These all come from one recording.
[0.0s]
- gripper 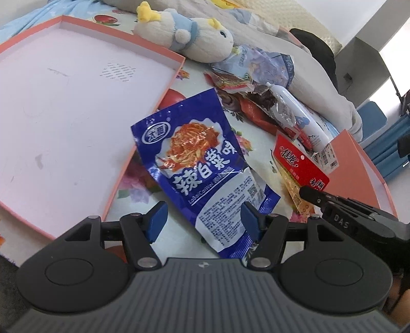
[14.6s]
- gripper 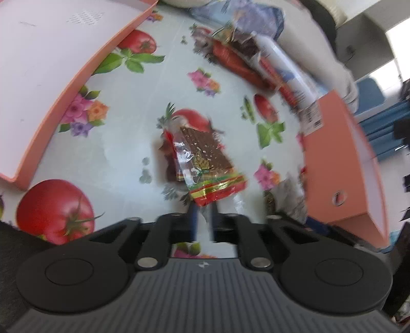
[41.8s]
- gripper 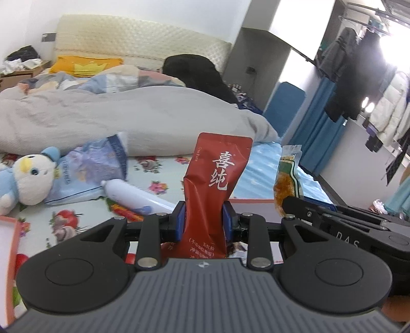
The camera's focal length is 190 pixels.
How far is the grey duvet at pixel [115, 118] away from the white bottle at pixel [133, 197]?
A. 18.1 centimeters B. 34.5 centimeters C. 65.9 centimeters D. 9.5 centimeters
B

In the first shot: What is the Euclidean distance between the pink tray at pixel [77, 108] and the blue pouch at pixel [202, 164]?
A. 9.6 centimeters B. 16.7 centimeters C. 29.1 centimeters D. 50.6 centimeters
B

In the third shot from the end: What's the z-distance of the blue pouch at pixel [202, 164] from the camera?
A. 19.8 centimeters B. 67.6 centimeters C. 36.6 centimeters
A

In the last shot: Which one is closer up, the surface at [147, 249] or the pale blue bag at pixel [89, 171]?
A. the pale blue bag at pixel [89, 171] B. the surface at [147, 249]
B

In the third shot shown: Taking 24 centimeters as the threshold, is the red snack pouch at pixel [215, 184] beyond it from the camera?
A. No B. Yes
A

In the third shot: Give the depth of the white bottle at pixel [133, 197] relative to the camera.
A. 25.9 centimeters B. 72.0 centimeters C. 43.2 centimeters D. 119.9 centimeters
C

